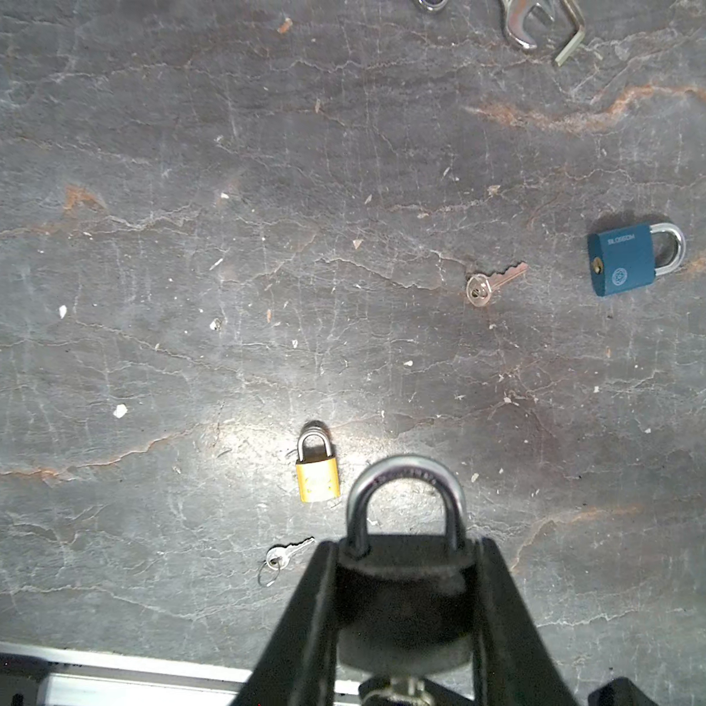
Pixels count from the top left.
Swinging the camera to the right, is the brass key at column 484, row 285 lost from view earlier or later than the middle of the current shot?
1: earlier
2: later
2: later
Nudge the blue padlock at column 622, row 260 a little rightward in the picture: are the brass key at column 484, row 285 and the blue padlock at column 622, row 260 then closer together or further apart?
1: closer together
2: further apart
2: further apart
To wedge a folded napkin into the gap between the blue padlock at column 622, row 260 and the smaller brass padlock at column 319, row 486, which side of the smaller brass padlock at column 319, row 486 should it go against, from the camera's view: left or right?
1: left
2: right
2: right
